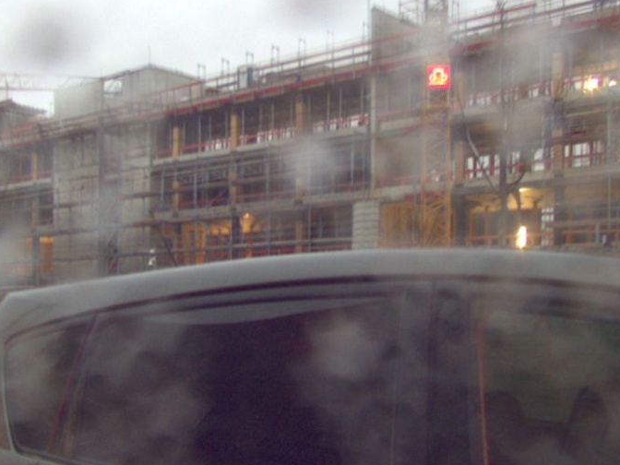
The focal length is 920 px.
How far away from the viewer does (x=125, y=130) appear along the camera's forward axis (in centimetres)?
6675

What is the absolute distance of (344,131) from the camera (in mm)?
56217

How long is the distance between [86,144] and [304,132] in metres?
20.7

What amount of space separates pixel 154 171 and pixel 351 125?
14.4m

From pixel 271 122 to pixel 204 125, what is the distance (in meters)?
4.78

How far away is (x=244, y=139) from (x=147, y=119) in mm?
8656

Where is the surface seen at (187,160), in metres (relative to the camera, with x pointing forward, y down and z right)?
(63.34, -4.85, -8.51)

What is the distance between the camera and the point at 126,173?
67130 millimetres

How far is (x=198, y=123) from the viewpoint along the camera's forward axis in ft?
213

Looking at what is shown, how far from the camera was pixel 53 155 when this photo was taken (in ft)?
250

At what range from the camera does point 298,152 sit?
189ft

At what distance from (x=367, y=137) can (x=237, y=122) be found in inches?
408

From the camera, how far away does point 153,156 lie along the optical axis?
65.7m

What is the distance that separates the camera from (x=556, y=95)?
1084cm

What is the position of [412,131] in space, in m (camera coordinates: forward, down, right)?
(52.24, -5.39, 5.56)

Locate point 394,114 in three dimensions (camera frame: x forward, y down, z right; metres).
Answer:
(53.84, -6.46, 4.69)

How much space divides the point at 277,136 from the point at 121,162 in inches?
582

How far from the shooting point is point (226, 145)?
202 ft
